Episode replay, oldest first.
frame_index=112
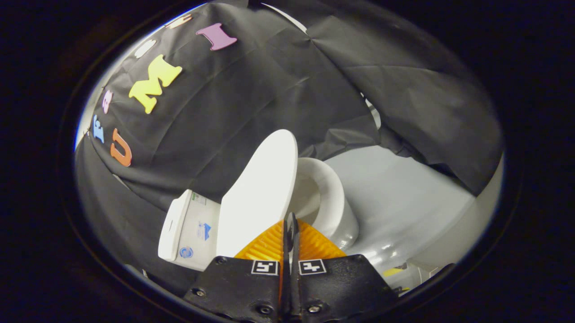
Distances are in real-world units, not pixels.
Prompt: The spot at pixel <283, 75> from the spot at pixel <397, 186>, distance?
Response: ~96.9 cm

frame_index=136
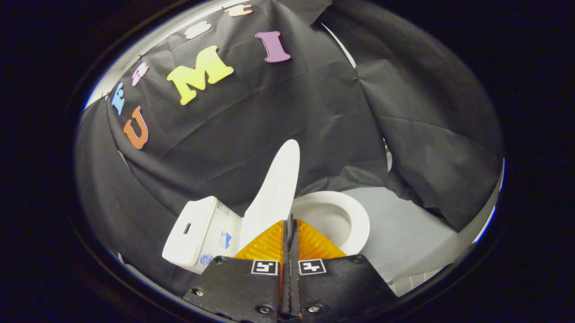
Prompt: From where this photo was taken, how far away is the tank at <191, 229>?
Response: ~36.0 cm

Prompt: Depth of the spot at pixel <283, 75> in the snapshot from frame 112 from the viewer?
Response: ~70.8 cm

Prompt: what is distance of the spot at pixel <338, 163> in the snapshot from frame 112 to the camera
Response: ~102.6 cm

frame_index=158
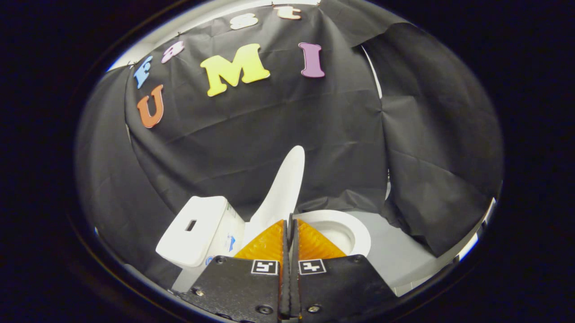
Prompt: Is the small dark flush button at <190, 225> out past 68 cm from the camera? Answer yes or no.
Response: no

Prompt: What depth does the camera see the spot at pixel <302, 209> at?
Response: ~120.6 cm

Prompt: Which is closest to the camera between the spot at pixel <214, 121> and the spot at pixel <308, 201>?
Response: the spot at pixel <214, 121>

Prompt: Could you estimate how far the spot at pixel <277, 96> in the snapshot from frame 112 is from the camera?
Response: ~80.3 cm

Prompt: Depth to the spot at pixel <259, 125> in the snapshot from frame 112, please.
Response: ~90.5 cm

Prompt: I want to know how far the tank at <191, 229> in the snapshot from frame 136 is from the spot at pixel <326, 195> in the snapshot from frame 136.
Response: ~51.1 cm

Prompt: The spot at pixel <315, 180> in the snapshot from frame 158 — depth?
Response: ~110.4 cm

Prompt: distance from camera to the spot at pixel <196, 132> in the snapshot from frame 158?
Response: ~81.1 cm

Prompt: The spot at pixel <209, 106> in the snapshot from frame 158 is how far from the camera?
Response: ~73.8 cm

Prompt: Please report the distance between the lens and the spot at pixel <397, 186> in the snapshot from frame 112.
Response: ~60.6 cm

